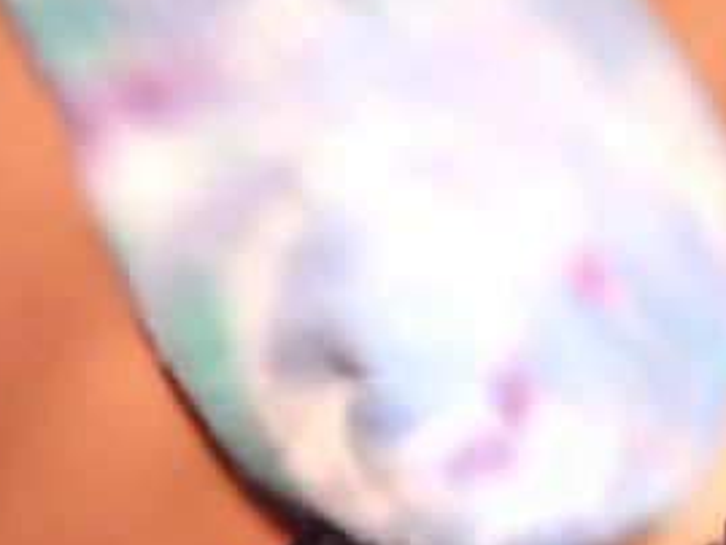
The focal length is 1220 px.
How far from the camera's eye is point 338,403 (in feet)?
0.455

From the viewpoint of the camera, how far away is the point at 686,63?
155 millimetres

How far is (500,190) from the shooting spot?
146mm

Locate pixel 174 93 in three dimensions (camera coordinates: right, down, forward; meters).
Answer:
(-0.025, -0.024, 0.166)

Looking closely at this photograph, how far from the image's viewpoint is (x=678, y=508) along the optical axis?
138 mm

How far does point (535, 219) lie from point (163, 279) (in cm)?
4.7

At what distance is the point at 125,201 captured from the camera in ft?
0.532

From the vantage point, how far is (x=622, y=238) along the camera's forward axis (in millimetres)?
142

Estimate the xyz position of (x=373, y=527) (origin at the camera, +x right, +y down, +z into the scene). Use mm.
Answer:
(1, 28, 133)

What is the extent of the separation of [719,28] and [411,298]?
0.183 feet

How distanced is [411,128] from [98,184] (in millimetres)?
42

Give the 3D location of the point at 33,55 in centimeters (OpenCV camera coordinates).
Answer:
(-4.4, -3.0, 17.4)

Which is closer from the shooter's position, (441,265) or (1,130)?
(441,265)

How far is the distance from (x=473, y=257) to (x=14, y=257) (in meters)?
0.062

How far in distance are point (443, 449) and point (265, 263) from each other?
3.3cm

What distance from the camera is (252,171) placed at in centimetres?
15.7

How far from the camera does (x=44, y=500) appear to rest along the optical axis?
15.3cm

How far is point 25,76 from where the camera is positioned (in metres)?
0.173

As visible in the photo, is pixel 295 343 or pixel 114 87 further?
pixel 114 87

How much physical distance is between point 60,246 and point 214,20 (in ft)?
0.119
